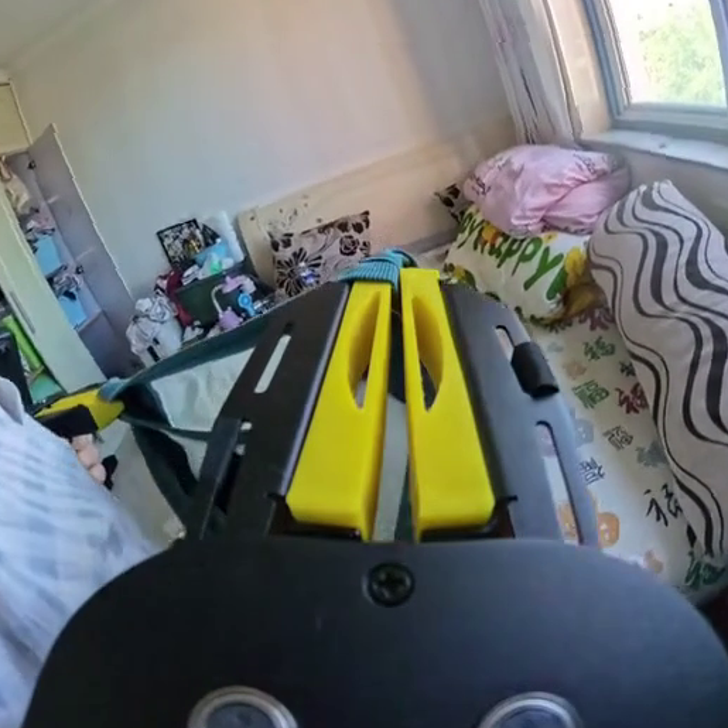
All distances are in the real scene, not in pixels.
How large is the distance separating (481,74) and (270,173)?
4.532ft

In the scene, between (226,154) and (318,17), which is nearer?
(318,17)

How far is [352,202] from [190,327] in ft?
4.072

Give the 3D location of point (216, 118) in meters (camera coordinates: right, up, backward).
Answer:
(-0.893, 1.373, -1.936)

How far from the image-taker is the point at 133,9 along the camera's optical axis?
1504mm

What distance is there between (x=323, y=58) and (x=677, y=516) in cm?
247.1

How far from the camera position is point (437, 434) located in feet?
0.242

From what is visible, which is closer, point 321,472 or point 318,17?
point 321,472

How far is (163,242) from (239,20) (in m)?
1.453

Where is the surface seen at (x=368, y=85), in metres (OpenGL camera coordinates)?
(-0.002, 1.529, -1.855)

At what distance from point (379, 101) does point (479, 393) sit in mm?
2340

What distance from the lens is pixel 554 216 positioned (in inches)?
52.22

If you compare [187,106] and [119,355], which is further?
[119,355]

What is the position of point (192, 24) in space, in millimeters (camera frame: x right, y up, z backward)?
(-1042, 1839, -1603)

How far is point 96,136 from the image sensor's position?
1940mm

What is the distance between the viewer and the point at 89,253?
2398mm

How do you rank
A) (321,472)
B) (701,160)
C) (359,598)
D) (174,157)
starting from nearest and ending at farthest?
(359,598) → (321,472) → (701,160) → (174,157)

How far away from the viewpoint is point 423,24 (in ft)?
5.394

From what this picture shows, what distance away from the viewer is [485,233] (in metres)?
1.623

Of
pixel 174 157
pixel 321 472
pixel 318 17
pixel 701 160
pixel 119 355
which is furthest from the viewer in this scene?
pixel 119 355

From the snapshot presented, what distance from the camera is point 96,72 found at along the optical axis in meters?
1.706

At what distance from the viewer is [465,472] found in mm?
68

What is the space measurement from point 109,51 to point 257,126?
3.684ft
